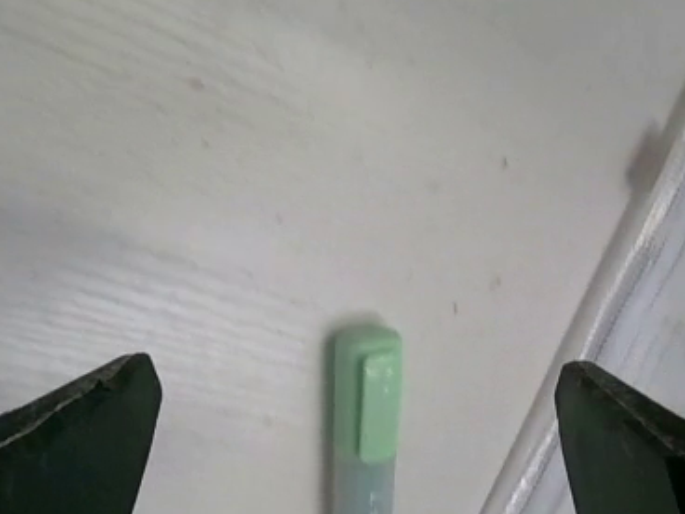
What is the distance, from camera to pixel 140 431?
144 mm

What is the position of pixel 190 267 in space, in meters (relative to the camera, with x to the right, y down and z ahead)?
(-0.044, 0.003, 0.216)

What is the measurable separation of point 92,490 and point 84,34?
118mm

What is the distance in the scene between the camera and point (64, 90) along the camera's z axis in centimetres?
18.9

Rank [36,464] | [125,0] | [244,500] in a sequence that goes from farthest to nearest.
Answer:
[244,500]
[125,0]
[36,464]

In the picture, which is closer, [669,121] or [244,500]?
[244,500]

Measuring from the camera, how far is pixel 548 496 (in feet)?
1.043

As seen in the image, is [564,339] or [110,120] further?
[564,339]

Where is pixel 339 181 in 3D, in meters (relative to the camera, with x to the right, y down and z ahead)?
(-0.001, -0.023, 0.231)

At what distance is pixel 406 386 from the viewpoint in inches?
10.45

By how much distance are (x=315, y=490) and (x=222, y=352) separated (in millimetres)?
68

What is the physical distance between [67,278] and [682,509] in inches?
6.50

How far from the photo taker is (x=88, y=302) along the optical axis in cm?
20.4

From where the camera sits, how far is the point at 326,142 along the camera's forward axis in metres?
0.226

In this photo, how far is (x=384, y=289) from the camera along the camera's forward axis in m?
0.250

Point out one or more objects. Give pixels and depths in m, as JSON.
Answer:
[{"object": "lone highlighter", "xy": [367, 473], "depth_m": 0.251}]

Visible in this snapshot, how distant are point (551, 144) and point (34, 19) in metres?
0.176

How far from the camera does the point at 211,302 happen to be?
0.221m
